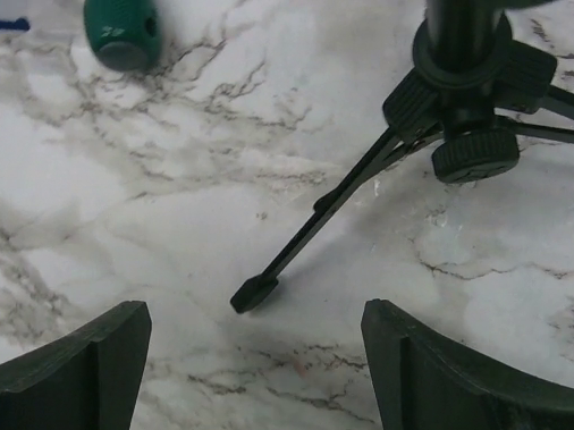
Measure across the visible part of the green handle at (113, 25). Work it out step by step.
True span: about 3.3 cm
Edges: (84, 25), (160, 25)
Span in the image = 160 - 84 = 76 px
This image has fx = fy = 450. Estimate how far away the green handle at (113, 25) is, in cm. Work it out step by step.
Distance from the camera = focal length * true span / span in the image = 450 * 3.3 / 76 = 19.5 cm
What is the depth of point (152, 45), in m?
0.203
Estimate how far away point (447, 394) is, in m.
0.081
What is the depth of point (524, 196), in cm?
16.4
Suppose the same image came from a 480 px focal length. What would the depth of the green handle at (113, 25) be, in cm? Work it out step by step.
Distance from the camera = focal length * true span / span in the image = 480 * 3.3 / 76 = 20.8 cm
